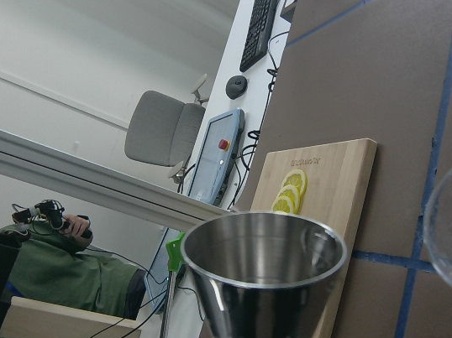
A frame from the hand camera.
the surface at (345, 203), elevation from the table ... 16mm
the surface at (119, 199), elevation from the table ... 220mm
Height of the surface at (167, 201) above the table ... 143mm
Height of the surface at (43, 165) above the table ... 342mm
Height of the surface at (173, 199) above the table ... 134mm
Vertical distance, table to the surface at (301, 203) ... 15mm
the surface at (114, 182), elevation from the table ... 236mm
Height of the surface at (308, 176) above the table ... 16mm
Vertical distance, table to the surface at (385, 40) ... 0mm
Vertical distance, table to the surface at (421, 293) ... 0mm
